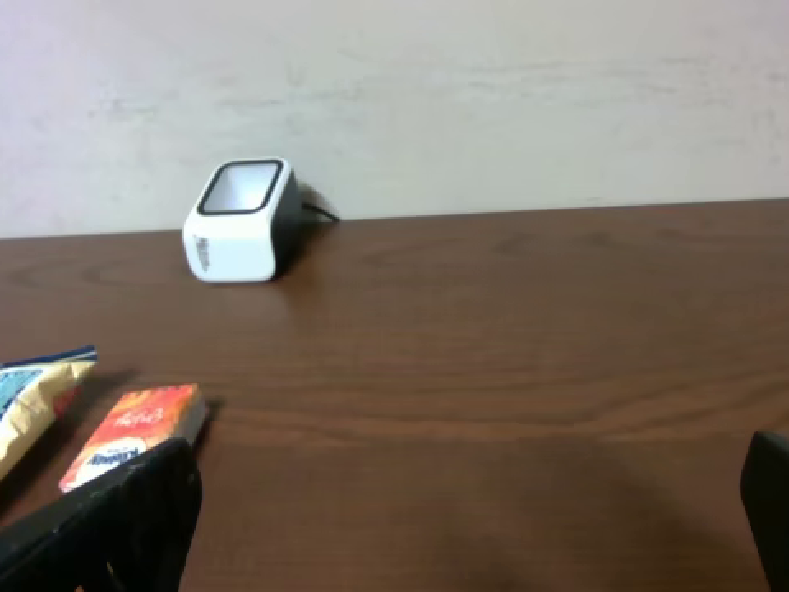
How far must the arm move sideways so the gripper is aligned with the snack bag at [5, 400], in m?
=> 0.279m left
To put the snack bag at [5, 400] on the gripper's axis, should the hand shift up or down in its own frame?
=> down
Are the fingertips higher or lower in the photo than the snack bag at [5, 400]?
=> lower
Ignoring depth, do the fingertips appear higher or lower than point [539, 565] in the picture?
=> higher
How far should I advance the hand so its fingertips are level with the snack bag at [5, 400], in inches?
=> 7.5in
